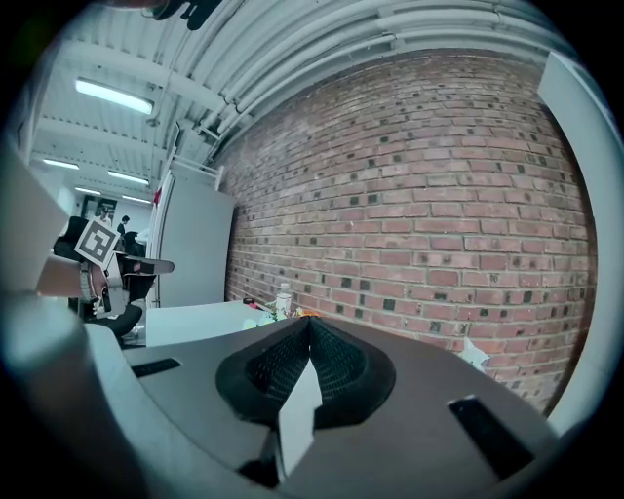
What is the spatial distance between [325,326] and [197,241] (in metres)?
1.12

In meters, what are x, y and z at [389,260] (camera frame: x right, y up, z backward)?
(0.290, -0.051, -0.507)

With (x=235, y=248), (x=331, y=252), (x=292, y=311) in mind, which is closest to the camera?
(x=331, y=252)

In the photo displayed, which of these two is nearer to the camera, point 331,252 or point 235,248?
point 331,252

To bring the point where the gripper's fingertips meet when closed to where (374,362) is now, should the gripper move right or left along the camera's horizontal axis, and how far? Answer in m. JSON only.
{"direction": "right", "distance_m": 0.036}

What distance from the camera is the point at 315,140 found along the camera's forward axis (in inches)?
30.33

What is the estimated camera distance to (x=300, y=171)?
2.649 feet

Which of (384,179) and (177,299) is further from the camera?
(177,299)

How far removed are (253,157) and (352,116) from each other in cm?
93.9

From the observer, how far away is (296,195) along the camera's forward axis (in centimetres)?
80.3

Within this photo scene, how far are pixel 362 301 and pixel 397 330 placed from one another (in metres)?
0.17

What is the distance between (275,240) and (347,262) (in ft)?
1.52

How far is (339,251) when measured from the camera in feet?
2.05

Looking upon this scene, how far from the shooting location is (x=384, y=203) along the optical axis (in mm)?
534

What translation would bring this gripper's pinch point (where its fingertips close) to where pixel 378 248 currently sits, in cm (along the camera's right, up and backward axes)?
(26.6, 4.9, -42.9)

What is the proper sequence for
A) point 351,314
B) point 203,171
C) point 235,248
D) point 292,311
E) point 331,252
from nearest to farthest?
point 351,314
point 331,252
point 292,311
point 235,248
point 203,171

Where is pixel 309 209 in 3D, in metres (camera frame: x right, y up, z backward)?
(-0.009, 0.196, -0.742)

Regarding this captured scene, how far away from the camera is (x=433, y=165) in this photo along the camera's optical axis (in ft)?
1.40

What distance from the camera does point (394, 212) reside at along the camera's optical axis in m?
0.51

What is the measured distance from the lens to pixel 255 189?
1065 millimetres

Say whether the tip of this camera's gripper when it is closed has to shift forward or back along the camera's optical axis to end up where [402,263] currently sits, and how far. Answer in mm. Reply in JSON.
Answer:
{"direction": "forward", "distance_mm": 373}

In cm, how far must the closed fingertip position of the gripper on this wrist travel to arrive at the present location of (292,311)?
69.7

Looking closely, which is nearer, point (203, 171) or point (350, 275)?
point (350, 275)

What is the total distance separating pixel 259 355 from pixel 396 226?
57.5cm

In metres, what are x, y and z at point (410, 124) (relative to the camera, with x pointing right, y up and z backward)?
(0.447, 0.551, -0.468)

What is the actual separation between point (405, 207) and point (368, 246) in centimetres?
20.7

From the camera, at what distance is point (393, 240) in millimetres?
506
